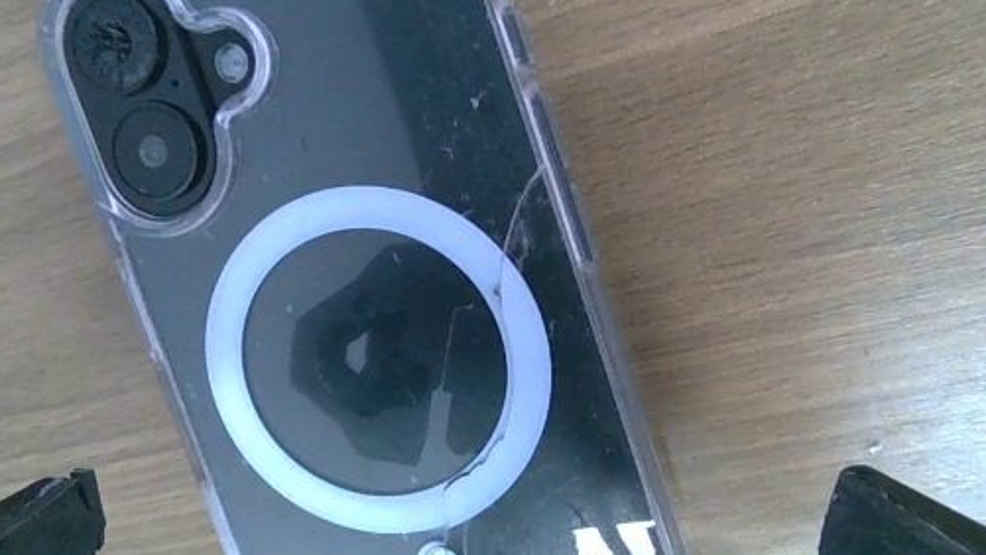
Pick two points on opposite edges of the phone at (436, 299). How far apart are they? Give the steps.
Actual size ≈ 7.5 cm
Opposite edges: (170, 394), (594, 244)
Apparent size = √((594 − 170)² + (394 − 244)²) = 450 px
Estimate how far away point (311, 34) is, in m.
0.115
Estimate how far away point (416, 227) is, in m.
0.116
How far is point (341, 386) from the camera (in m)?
0.124
